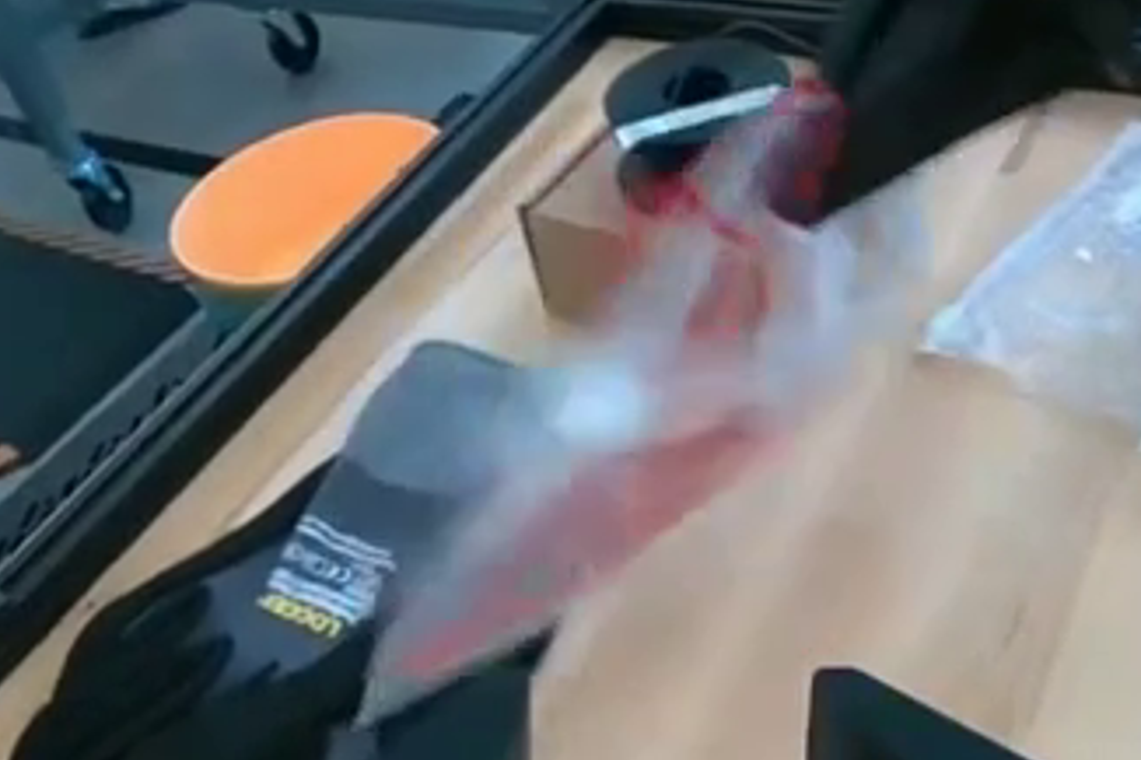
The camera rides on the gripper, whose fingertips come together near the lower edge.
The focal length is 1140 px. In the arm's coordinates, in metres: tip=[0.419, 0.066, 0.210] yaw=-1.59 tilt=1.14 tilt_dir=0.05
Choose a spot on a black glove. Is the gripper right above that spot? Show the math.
Black glove: pixel (274, 649)
Spot straight below the gripper: below the image
Gap right in the image ≈ -0.138 m
Gap up in the image ≈ 0.166 m
Image right, in the arm's axes = (cos(yaw), sin(yaw)) = (cos(-1.59), sin(-1.59)) = (-0.019, -1.000)
Image up, in the arm's axes = (-sin(yaw), cos(yaw)) = (1.000, -0.019)
Move = gap right · image right + gap up · image up = -0.138 · (-0.019, -1.000) + 0.166 · (1.000, -0.019) = (0.169, 0.135) m
Target = tip + move = (0.419, 0.066) + (0.169, 0.135) = (0.588, 0.201) m
Length of the move = √(0.169² + 0.135²) = 0.216 m
Lined up (within 0.02 m)? 0.216 ≥ 0.02, so no
